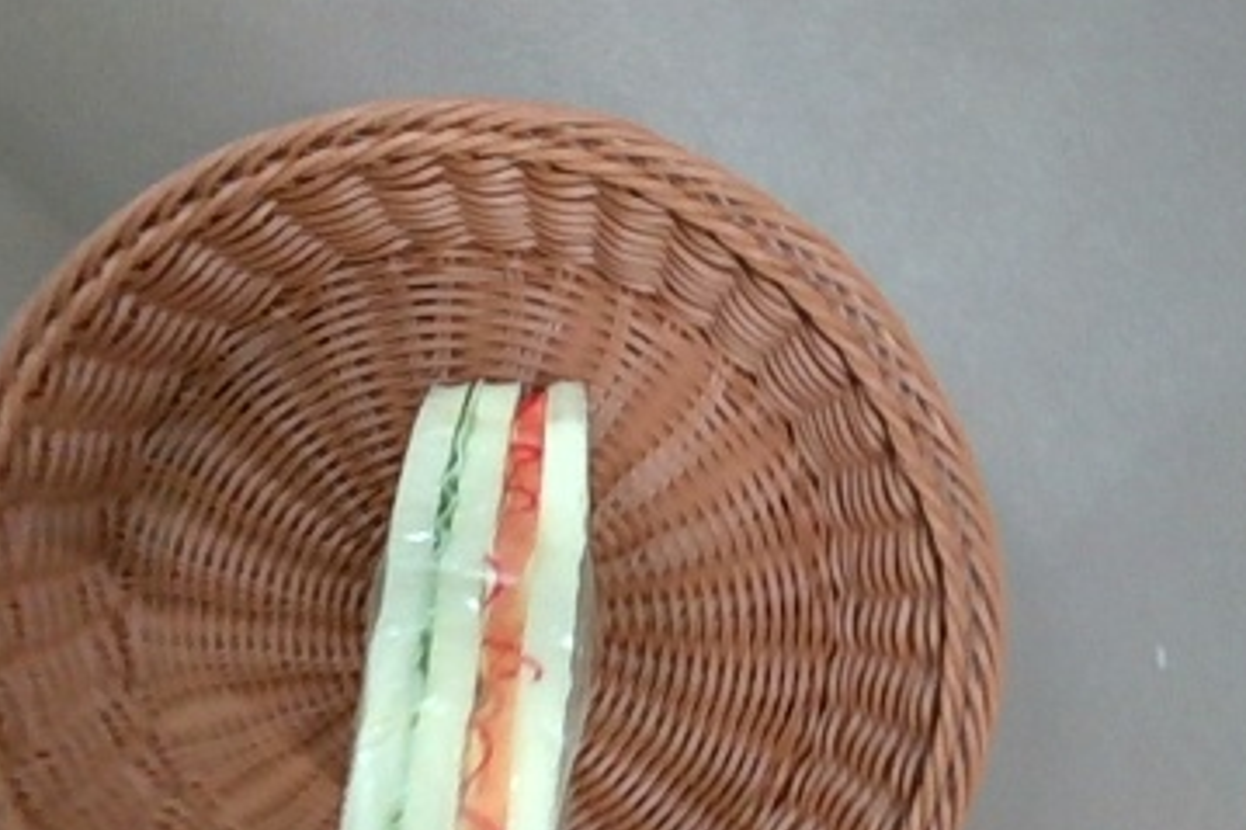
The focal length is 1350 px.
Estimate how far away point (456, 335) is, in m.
0.387
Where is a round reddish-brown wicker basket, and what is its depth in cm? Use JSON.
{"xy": [192, 415], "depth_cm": 39.9}
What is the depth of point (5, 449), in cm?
36.1
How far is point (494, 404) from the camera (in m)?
0.366
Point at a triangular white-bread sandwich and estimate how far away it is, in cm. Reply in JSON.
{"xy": [463, 751], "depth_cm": 31.6}
